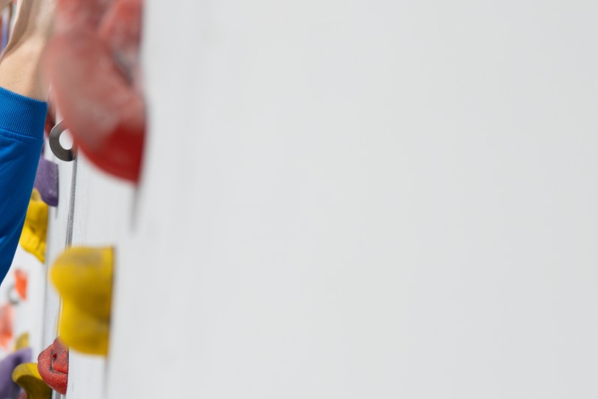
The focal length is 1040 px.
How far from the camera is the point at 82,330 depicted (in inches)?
22.1

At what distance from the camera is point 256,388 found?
349mm

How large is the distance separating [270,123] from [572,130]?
10 cm

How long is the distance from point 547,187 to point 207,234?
149 millimetres

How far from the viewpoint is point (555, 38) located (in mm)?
266

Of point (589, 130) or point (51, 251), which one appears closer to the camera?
point (589, 130)

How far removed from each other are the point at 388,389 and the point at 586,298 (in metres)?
0.06

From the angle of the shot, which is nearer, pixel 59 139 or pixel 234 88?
pixel 234 88

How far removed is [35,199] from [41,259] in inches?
2.9

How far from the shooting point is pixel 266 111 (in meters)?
0.34

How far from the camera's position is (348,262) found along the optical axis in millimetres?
309

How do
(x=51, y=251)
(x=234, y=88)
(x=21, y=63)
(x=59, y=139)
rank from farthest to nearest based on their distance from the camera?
(x=51, y=251)
(x=59, y=139)
(x=21, y=63)
(x=234, y=88)

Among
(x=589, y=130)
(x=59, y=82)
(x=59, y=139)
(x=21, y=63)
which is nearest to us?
(x=589, y=130)

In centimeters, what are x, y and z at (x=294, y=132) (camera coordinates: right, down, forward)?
(0, -2, 33)

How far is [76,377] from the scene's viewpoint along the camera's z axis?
0.79 m

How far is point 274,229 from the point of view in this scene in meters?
0.34

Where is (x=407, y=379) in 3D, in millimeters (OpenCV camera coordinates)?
(29, 50, 290)

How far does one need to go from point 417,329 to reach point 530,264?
4cm

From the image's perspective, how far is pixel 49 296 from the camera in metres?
1.16

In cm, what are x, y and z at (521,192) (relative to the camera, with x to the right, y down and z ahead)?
(5, 0, 27)

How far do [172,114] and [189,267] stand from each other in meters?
0.06

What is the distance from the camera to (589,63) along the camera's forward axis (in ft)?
0.86
